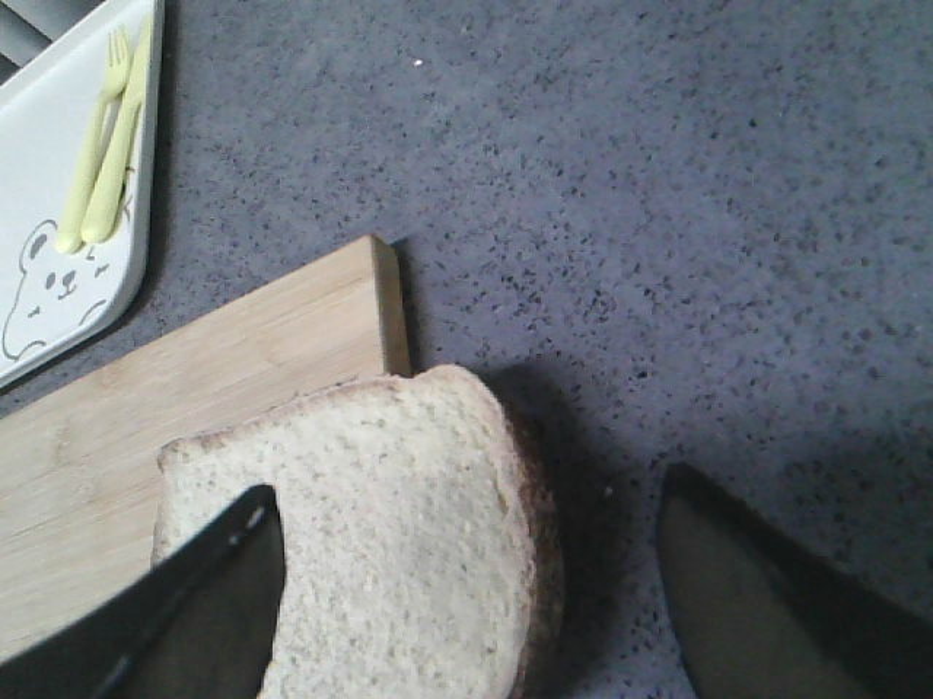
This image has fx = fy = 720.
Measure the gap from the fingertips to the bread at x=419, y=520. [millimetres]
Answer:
78 mm
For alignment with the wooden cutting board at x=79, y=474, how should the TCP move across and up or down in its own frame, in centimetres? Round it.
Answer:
left 16 cm, then down 9 cm
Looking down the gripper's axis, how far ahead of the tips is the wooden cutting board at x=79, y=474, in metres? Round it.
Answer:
0.16 m
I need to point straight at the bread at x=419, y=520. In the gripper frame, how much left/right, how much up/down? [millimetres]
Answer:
left 15 mm, then down 43 mm
